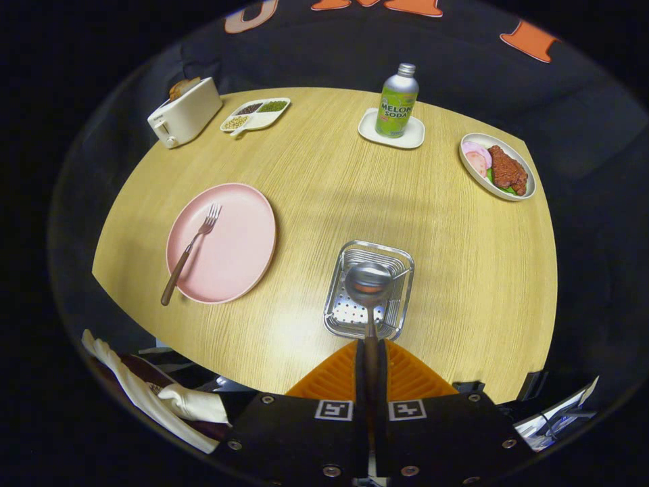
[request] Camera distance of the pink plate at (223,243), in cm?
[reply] 32.4
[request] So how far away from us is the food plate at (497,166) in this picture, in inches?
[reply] 12.5
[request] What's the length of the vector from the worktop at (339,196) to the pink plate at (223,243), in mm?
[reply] 202
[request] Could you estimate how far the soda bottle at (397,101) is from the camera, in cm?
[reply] 27.9
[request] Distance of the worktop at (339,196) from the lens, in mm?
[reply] 342
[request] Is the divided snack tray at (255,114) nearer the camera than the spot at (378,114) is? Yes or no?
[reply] No
